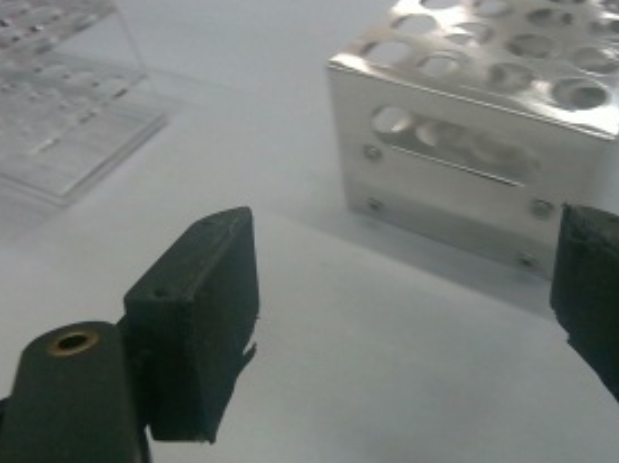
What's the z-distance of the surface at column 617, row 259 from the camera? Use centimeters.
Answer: 7.5 cm.
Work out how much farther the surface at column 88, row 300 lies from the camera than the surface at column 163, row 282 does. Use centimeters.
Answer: 14.8 cm.
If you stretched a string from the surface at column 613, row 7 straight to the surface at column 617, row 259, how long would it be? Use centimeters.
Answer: 16.0 cm.
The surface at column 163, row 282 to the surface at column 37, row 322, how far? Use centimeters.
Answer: 17.4 cm.
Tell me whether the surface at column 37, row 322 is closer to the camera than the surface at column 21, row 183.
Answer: Yes.
